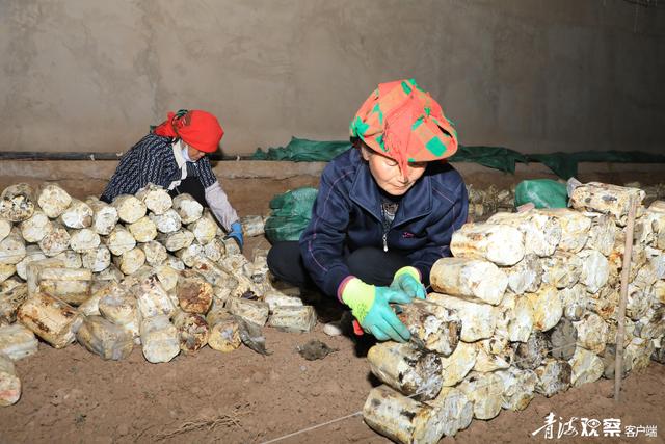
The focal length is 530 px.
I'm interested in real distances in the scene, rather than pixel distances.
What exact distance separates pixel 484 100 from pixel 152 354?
6478mm

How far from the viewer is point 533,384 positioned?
250cm

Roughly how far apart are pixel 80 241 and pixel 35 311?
27.1 inches

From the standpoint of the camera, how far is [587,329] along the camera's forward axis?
104 inches

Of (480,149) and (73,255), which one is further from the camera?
(480,149)

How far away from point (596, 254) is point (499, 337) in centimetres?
70

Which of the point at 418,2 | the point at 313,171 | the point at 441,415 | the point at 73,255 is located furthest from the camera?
the point at 418,2

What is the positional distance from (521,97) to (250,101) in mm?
4639

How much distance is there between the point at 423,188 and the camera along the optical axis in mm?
2377

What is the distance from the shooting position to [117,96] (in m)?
5.01

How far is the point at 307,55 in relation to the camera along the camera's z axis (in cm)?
608

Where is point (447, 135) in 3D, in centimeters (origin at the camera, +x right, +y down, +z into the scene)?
(46, -35, 213)

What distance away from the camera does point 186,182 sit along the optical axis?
13.9 ft

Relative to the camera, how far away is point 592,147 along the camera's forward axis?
9.26 m

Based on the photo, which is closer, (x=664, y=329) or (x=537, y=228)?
(x=537, y=228)

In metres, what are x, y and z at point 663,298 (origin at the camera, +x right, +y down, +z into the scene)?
(1.83, 0.43, 2.93)

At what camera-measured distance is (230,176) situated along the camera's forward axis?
5.17m

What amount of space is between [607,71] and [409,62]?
14.6 feet

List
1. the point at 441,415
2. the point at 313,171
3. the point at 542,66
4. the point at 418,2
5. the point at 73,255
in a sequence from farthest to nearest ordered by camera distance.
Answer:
1. the point at 542,66
2. the point at 418,2
3. the point at 313,171
4. the point at 73,255
5. the point at 441,415

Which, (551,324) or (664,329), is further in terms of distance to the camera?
(664,329)

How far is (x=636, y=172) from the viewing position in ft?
27.7

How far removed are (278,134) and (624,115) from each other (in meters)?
6.97

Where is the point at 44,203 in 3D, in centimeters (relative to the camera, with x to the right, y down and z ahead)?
(-186, -12, 342)
